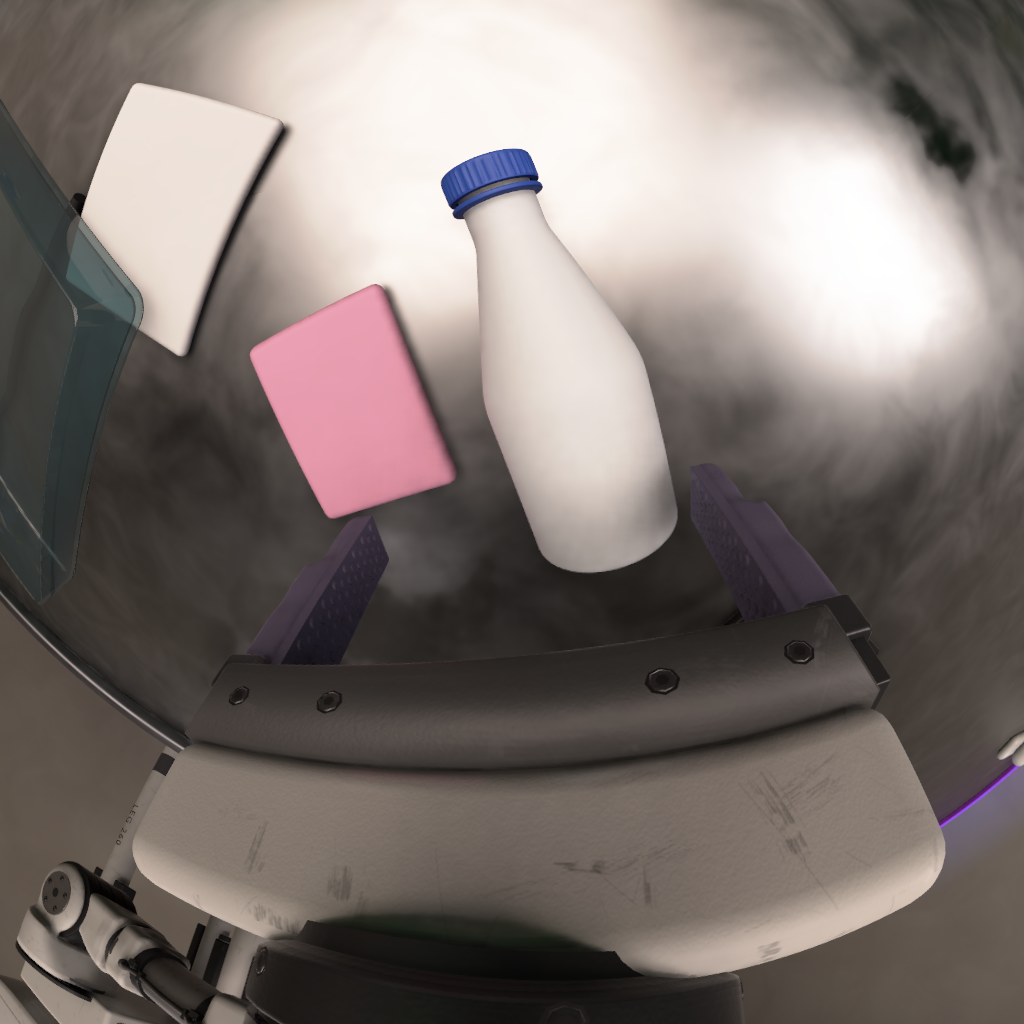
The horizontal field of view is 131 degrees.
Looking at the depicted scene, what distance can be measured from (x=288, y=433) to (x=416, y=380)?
0.07m

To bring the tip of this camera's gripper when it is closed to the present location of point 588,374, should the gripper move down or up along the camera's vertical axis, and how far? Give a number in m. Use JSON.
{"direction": "up", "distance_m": 0.040}

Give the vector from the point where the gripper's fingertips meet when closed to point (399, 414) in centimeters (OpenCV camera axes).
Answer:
(-5.2, -4.1, 2.2)

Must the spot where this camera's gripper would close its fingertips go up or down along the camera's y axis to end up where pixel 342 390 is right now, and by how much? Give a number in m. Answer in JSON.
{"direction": "up", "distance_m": 0.051}

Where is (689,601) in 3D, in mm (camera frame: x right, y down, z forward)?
(95, 48, 223)

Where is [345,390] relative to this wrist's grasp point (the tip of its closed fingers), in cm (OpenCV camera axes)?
(-7.4, -5.1, 1.8)

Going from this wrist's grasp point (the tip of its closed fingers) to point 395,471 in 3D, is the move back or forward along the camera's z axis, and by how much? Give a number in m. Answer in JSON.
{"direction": "forward", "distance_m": 0.035}

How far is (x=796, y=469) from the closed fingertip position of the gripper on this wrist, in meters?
0.14

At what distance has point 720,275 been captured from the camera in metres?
0.15

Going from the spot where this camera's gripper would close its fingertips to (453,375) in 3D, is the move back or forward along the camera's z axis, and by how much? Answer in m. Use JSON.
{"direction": "forward", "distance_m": 0.023}

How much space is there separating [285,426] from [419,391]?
0.213 feet

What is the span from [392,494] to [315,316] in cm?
8.4

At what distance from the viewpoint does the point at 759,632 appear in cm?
5.8

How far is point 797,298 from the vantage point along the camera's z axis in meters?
0.15

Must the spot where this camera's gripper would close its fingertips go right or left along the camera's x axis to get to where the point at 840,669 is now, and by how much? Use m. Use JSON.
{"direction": "right", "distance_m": 0.039}

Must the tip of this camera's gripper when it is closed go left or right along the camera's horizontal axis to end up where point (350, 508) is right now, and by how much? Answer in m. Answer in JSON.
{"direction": "left", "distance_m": 0.081}

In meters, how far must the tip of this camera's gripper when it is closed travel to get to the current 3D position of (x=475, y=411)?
0.06

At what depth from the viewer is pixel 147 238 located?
0.14 m

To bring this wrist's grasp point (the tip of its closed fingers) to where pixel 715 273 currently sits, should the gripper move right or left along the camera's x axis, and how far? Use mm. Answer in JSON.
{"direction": "right", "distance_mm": 74}

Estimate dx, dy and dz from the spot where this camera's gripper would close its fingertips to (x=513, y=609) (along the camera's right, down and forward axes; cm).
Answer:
(-0.5, 5.0, 7.9)
